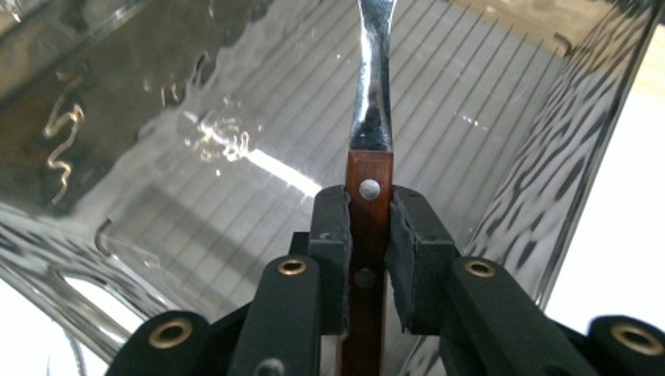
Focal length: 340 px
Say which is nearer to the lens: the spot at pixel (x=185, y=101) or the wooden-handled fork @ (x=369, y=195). the wooden-handled fork @ (x=369, y=195)
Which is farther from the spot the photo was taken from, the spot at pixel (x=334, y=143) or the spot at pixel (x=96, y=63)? the spot at pixel (x=334, y=143)
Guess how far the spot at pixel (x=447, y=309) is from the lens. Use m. 0.071 meters
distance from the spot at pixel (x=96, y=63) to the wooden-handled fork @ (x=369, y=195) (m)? 0.102 meters
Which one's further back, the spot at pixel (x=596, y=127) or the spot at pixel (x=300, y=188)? the spot at pixel (x=300, y=188)
